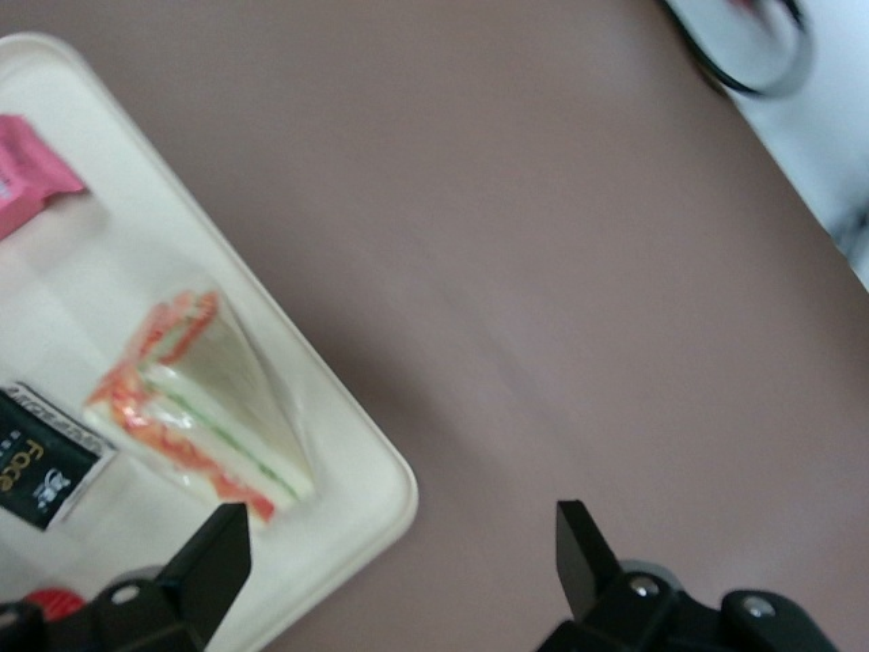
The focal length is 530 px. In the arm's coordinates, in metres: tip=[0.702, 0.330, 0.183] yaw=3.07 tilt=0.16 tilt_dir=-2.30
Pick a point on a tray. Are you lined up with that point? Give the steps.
Tray: pixel (86, 268)
Going straight down, the gripper lands at: (400, 407)
Gap right in the image ≈ -0.191 m
Gap up in the image ≈ 0.093 m
Image right, in the arm's axes = (cos(yaw), sin(yaw)) = (cos(3.07), sin(3.07)) = (-0.997, 0.072)
Image up, in the arm's axes = (-sin(yaw), cos(yaw)) = (-0.072, -0.997)
Move = gap right × image right + gap up × image up = -0.191 × (-0.997, 0.072) + 0.093 × (-0.072, -0.997) = (0.184, -0.106) m
New position = tip + move = (0.702, 0.330) + (0.184, -0.106) = (0.886, 0.224) m
Distance to move = √(0.184² + (-0.106)²) = 0.212 m
Lined up (within 0.02 m)? 0.212 ≥ 0.02, so no
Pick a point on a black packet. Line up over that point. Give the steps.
Black packet: pixel (52, 455)
Going straight down, the gripper lands at: (400, 407)
Gap right in the image ≈ -0.197 m
Gap up in the image ≈ -0.016 m
Image right, in the arm's axes = (cos(yaw), sin(yaw)) = (cos(3.07), sin(3.07)) = (-0.997, 0.072)
Image up, in the arm's axes = (-sin(yaw), cos(yaw)) = (-0.072, -0.997)
Move = gap right × image right + gap up × image up = -0.197 × (-0.997, 0.072) + (-0.016) × (-0.072, -0.997) = (0.198, 0.002) m
New position = tip + move = (0.702, 0.330) + (0.198, 0.002) = (0.900, 0.332) m
Distance to move = √(0.198² + 0.002²) = 0.198 m
Lined up before moving (within 0.02 m)? 0.198 ≥ 0.02, so no
